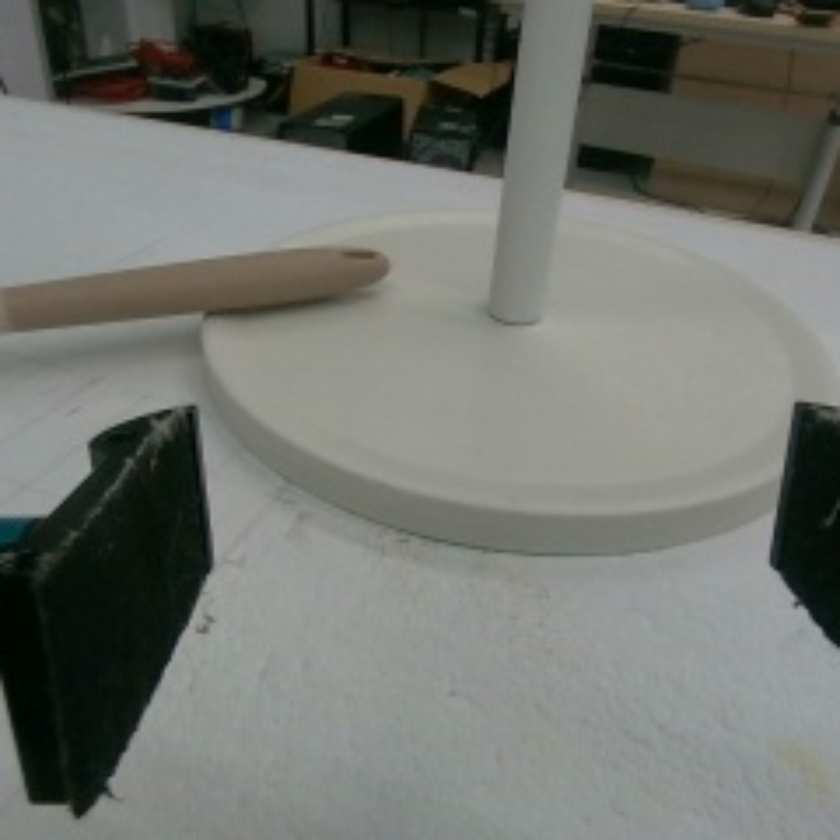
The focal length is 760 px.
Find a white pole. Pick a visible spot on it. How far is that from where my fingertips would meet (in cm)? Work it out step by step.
Where the fingertips would meet: pixel (472, 463), depth ≈ 11.2 cm
White pole: pixel (544, 148), depth ≈ 22.3 cm
Forward = object depth - fingertip depth = 22.3 - 11.2 = 11.1 cm
Right of the fingertips ≈ 3.0 cm
Down from the fingertips ≈ -8.6 cm
Distance = √(forward² + right² + down²) = √(11.1² + 3.0² + (-8.6)²) = 14.4 cm
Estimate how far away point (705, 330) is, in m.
0.258
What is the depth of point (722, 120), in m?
1.794
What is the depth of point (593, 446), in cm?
19.8
